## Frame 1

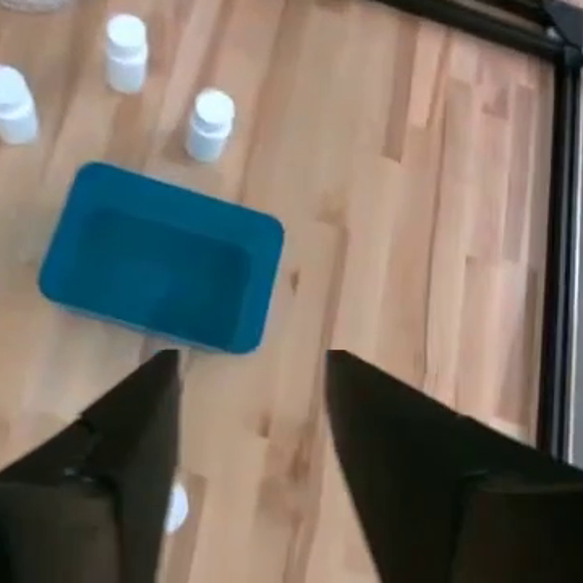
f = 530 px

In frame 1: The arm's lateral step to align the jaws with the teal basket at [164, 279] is 5.9 cm to the left.
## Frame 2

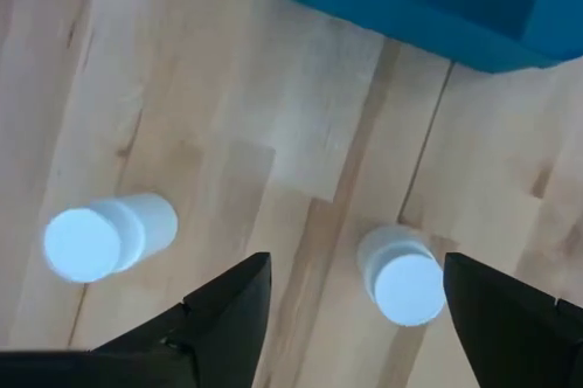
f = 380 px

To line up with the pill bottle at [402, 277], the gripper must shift right.
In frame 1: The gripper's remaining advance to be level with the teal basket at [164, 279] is 37.2 cm.
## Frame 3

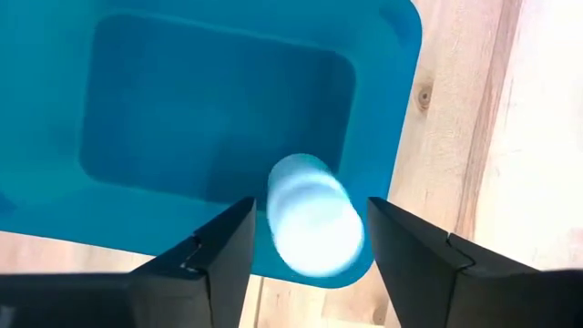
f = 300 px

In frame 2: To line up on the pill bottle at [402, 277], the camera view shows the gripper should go down.
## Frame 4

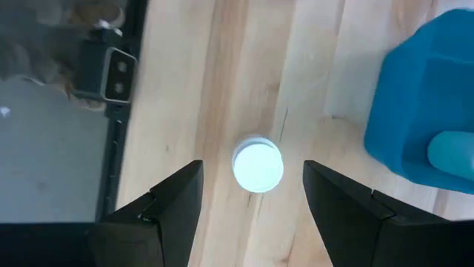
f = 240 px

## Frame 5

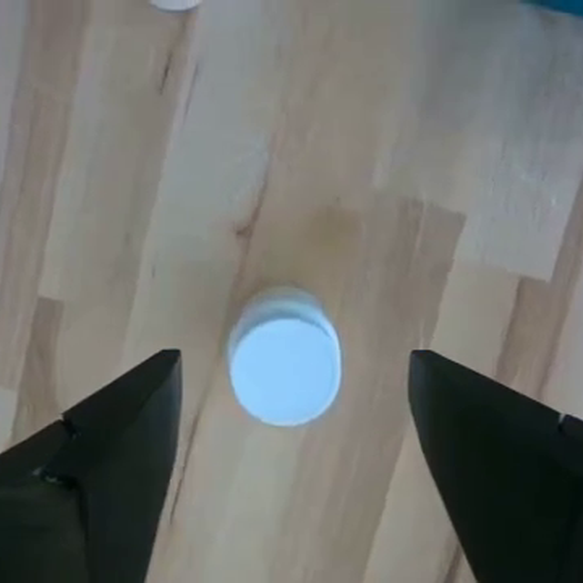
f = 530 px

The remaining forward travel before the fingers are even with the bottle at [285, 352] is 5.4 cm.
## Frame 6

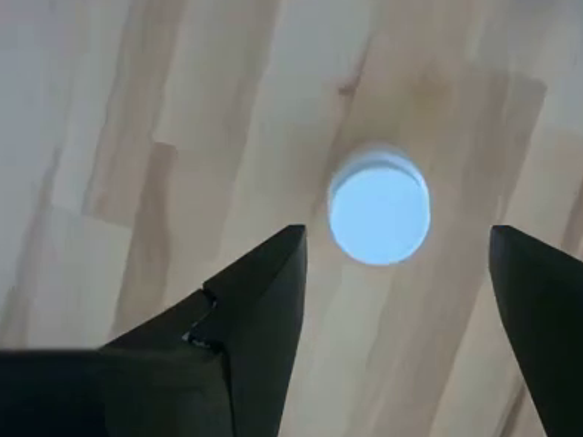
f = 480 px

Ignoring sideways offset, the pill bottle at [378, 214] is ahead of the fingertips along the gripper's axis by 5.8 cm.
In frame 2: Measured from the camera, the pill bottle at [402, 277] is 18.2 cm away.
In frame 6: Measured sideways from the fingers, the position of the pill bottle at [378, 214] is 0.6 cm to the left.
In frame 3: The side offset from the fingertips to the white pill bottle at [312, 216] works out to 0.3 cm to the left.
